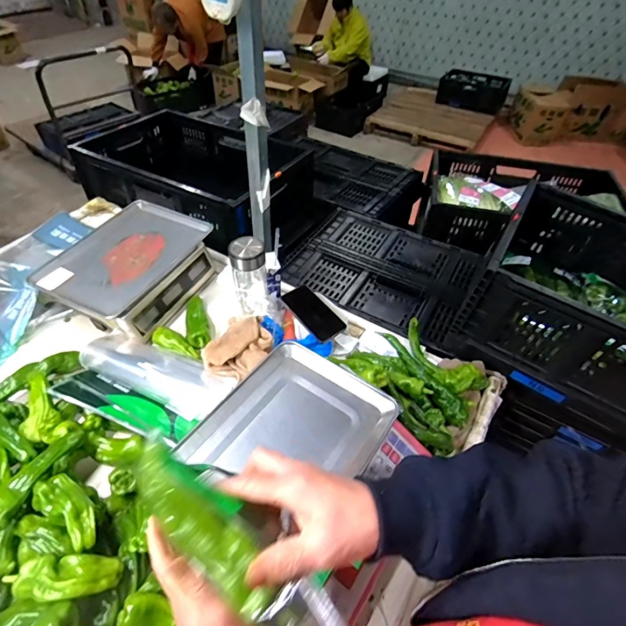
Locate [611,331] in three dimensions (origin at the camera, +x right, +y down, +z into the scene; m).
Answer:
(0.471, 0.028, 0.620)

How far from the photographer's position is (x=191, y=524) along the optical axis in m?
0.305

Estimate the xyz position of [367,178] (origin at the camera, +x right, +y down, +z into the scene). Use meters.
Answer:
(0.195, -0.479, 1.402)

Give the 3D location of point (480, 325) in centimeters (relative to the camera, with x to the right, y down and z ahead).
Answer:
(32.2, 2.4, 75.4)

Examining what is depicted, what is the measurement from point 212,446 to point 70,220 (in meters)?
0.841

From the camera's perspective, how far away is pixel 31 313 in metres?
0.811

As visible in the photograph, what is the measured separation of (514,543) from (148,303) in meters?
0.735

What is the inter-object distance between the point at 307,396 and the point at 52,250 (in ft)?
2.704

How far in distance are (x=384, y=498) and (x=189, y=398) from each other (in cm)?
47.3

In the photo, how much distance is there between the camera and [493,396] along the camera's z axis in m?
0.741

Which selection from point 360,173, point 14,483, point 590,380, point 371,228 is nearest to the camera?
point 14,483

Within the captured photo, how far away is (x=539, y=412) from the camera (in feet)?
2.567

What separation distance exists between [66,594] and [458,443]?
0.599 metres

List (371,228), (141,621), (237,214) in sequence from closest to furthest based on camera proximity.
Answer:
1. (141,621)
2. (237,214)
3. (371,228)

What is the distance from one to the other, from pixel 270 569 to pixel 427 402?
490mm

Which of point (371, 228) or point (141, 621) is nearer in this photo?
point (141, 621)

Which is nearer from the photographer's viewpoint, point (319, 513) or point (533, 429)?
point (319, 513)

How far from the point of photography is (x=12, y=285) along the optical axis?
81.8cm

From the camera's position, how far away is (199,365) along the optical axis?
28.98 inches

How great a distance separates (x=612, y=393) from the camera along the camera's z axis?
0.705 m

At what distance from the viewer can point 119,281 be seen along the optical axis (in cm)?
79.8

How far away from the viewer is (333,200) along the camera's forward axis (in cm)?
126.3

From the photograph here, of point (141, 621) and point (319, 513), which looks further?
point (141, 621)
